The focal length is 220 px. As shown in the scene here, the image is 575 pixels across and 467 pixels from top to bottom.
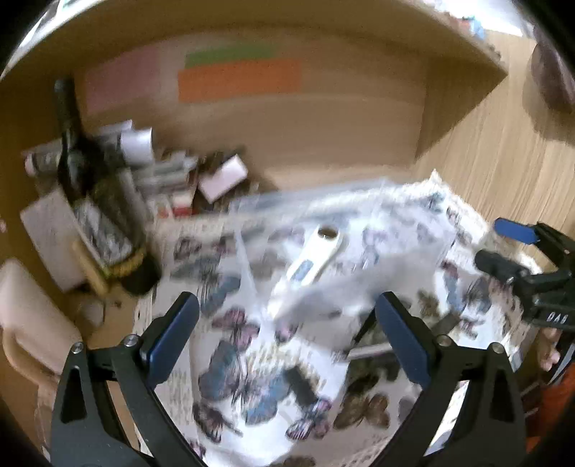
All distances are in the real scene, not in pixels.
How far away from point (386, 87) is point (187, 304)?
0.49m

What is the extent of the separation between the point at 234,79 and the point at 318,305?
352mm

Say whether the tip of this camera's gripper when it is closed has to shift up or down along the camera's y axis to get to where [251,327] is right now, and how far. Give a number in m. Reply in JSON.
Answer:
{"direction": "down", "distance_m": 0.067}

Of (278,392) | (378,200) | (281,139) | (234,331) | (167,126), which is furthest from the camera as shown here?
(378,200)

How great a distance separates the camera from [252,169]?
0.40 m

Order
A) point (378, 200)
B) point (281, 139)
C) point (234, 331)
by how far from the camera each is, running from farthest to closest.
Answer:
point (378, 200) > point (281, 139) > point (234, 331)

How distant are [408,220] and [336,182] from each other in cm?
17.7

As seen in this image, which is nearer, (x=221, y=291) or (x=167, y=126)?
(x=221, y=291)

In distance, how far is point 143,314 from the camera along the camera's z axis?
221 mm

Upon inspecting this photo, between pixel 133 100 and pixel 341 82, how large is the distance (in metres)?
0.37

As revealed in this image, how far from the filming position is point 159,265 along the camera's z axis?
0.29 m

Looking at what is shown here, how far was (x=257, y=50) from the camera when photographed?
0.864 feet

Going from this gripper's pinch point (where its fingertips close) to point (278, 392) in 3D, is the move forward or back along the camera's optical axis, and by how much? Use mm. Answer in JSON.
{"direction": "forward", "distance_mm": 35}

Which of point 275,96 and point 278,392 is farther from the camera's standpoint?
point 275,96

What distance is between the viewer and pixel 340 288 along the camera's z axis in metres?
0.20

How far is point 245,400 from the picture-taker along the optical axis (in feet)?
0.52

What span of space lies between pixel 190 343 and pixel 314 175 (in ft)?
1.23

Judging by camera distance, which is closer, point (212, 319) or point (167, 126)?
point (212, 319)

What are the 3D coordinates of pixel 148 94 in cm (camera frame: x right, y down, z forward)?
(-22.4, -22.3, 25.2)

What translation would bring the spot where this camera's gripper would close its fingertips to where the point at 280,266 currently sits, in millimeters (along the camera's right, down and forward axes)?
(-9, 10, 160)

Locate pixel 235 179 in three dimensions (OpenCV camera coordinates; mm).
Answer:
(-79, -81, 321)

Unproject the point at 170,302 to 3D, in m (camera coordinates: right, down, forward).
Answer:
(-0.145, 0.087, 0.236)

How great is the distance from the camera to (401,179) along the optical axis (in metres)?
0.51

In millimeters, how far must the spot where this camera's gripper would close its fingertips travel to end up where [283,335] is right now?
110

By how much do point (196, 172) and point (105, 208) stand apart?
147 mm

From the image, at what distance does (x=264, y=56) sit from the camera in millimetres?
274

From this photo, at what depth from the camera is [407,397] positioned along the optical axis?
14.7 centimetres
